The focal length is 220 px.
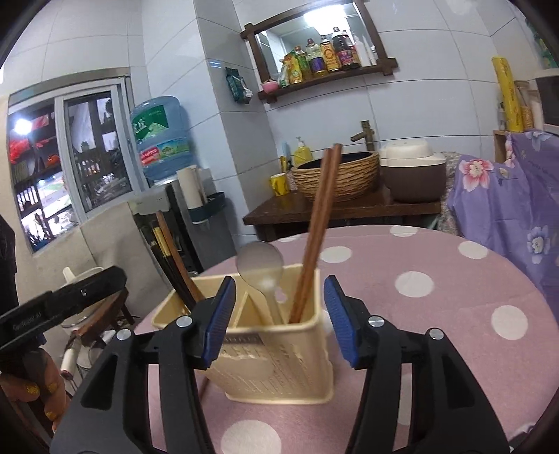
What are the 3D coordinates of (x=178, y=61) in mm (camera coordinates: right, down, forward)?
(-529, -854, 777)

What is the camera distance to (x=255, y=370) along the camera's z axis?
0.492 ft

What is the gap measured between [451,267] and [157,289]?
4.098 ft

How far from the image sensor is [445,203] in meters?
0.538

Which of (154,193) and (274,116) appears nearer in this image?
(154,193)

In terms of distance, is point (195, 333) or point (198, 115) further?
point (198, 115)

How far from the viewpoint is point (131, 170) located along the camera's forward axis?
0.937 metres

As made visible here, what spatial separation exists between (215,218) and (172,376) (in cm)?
100.8

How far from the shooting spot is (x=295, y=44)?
87.8 cm

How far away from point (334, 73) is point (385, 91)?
0.273m

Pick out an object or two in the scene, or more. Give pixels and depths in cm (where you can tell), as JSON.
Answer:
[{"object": "window", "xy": [70, 157]}, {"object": "dark wooden washstand", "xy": [342, 210], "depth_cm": 71.0}, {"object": "spoon", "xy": [260, 265], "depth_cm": 15.5}, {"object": "pink dotted table", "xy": [437, 314], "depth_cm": 22.8}, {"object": "cream holder", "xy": [276, 353], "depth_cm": 13.4}]

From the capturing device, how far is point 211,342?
7.1 centimetres

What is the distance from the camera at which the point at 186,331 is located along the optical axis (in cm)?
7.0

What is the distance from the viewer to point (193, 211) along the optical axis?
0.829 meters

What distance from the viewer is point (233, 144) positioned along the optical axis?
35.93 inches

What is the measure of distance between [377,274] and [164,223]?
0.351 metres

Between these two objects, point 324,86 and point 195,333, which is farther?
point 324,86

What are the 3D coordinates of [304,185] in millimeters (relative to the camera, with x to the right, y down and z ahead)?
(93, -154, 815)
